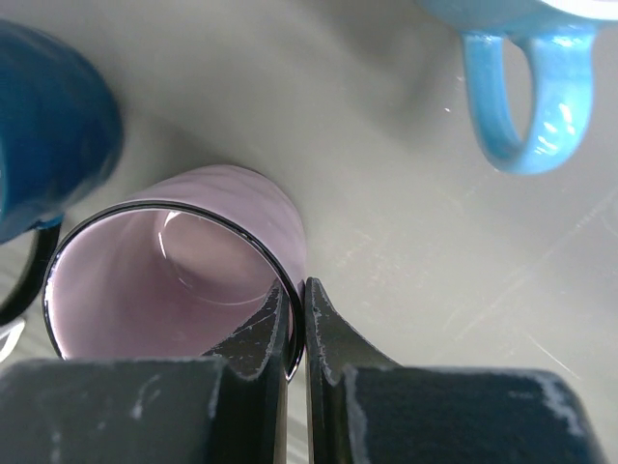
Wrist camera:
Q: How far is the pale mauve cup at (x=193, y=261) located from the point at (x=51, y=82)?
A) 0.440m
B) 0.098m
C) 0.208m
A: B
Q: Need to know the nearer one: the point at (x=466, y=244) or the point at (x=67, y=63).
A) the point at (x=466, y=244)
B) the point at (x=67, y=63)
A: B
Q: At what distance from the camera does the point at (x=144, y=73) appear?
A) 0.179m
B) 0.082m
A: A
